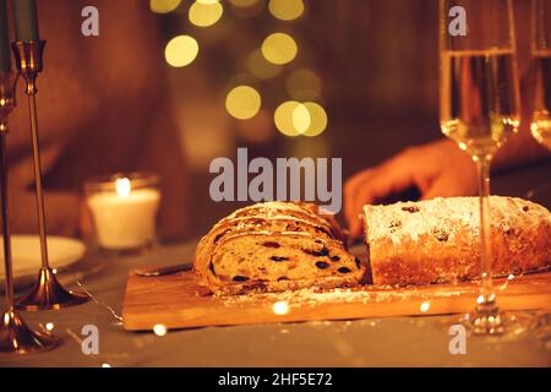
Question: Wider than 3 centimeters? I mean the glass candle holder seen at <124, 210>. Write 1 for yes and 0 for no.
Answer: 1

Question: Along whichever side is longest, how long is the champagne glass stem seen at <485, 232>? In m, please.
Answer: 0.097 meters

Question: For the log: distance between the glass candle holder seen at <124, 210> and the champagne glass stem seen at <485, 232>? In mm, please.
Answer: 403 millimeters

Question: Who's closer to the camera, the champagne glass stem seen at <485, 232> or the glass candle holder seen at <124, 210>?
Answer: the champagne glass stem

